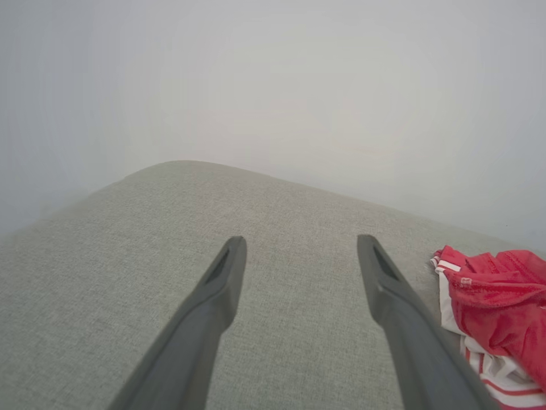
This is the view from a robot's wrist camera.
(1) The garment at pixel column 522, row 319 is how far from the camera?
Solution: 159 millimeters
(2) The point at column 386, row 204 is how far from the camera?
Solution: 633 millimeters
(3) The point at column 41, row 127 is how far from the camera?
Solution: 714 millimeters
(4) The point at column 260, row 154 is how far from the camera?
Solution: 661 millimeters
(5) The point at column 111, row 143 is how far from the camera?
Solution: 693 millimeters
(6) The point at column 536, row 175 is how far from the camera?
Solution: 513 millimeters
